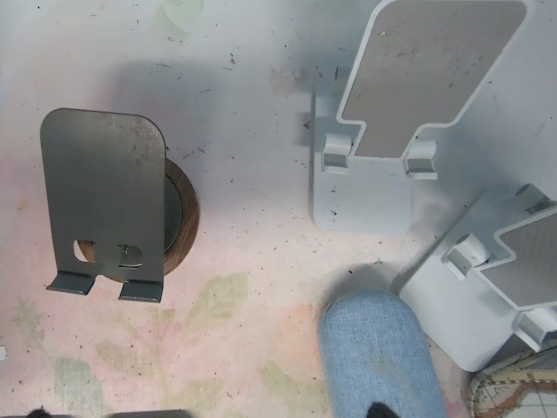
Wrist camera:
> From where this photo was taken, how far away is the grey sheet-metal phone stand near column 103, row 190? A rough figure will do. Spell it out.
one hundred seventy-six millimetres
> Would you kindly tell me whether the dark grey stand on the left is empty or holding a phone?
The dark grey stand is empty.
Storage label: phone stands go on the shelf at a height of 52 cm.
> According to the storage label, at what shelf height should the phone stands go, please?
52 cm
> What's the camera's distance to the spot at pixel column 472, row 284? A rough figure will do. Spell it out.
two hundred sixty-five millimetres
> distance from camera to the spot at pixel column 476, row 57? A rough figure will do. Spell it out.
one hundred eighty-nine millimetres
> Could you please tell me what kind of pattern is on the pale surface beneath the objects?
Faded green leaves
> what is distance of the spot at pixel column 181, row 38 to the camera
A rough figure will do. Spell it out.
two hundred eighty millimetres
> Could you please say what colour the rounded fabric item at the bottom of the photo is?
The rounded fabric item is blue.
